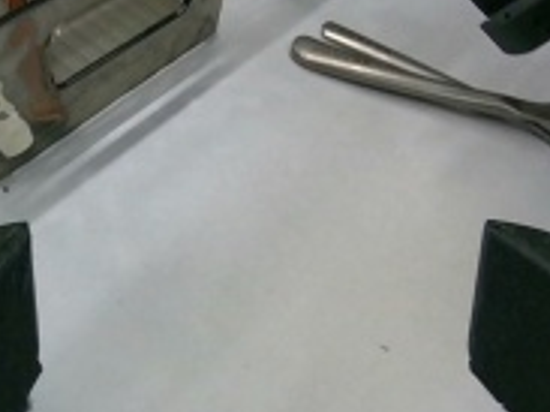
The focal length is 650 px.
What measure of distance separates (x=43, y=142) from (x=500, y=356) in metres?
0.211

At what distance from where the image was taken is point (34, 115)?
0.242 metres

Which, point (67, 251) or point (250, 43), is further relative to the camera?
point (250, 43)

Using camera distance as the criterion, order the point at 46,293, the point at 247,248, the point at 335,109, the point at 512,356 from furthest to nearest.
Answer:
the point at 335,109, the point at 247,248, the point at 46,293, the point at 512,356

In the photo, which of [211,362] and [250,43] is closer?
[211,362]

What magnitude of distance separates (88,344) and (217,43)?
17.2cm

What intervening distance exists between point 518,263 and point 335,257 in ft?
0.576

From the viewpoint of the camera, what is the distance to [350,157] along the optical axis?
0.993 feet

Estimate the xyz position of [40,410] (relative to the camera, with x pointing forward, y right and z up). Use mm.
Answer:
(205, -77, -67)

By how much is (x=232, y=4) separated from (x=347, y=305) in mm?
180

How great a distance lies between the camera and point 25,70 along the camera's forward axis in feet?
0.725

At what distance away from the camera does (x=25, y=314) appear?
91 millimetres

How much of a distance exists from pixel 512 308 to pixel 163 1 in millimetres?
283

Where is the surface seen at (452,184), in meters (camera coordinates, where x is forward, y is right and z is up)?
(0.307, 0.079, 0.009)

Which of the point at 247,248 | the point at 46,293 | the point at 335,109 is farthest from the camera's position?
the point at 335,109

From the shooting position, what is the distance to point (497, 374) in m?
0.099

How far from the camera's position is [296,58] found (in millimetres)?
331

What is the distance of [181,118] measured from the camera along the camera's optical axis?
29.4cm

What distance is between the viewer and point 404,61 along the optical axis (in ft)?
1.129

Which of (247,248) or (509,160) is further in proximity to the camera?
(509,160)

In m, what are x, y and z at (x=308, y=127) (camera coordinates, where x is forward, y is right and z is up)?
(0.308, 0.014, 0.036)

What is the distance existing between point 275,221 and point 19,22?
0.125 meters

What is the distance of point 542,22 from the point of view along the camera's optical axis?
0.274 m
